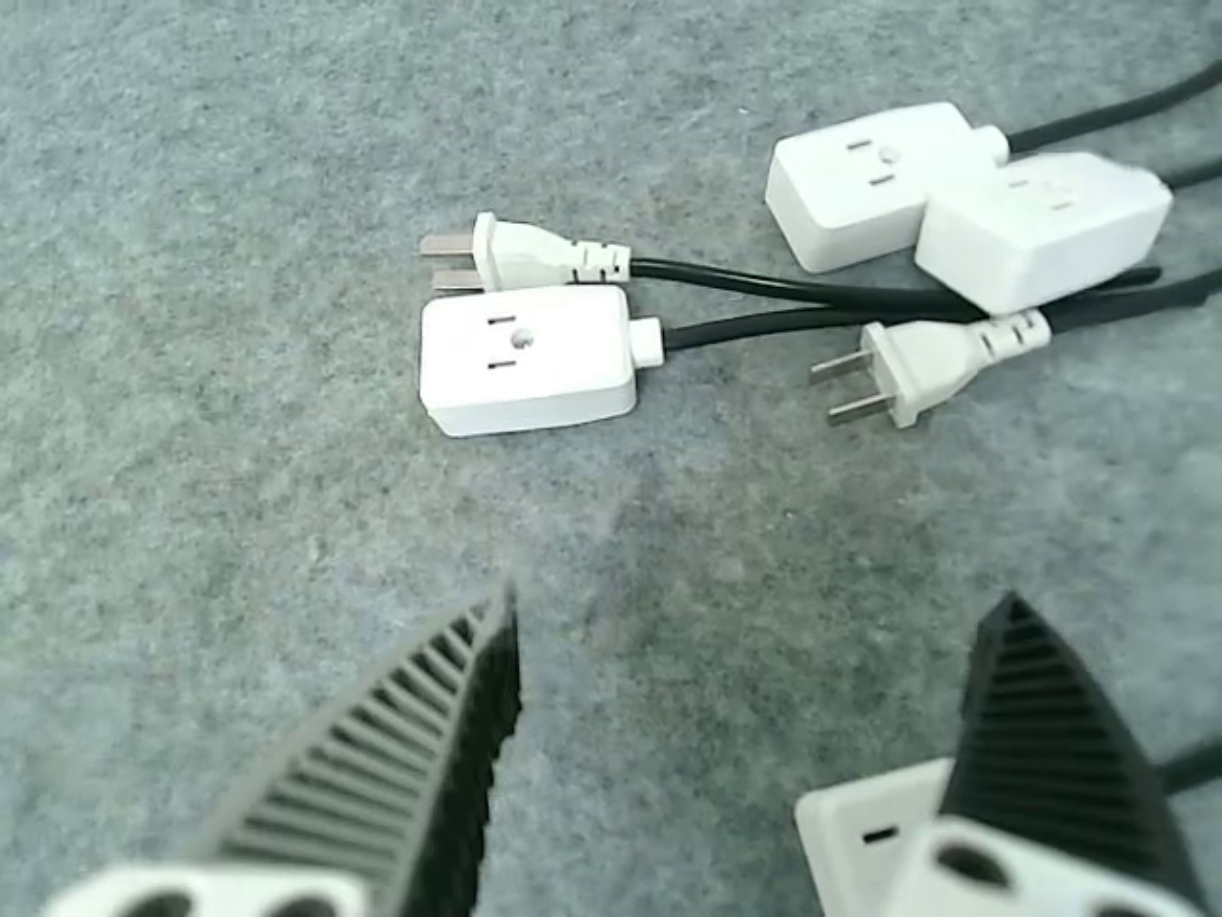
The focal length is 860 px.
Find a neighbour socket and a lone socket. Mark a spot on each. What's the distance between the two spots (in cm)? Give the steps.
Neighbour socket: at (1041, 226), depth ≈ 18.1 cm
Lone socket: at (526, 360), depth ≈ 19.5 cm
Gap across the image ≈ 11.2 cm
Depth gap = 19.5 − 18.1 = 1.4 cm
Straight-line distance = √(gap across the image² + depth gap²) = √(11.2² + 1.4²) = 11.3 cm
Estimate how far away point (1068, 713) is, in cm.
9.1
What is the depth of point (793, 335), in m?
0.21
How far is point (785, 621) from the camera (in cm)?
18.4
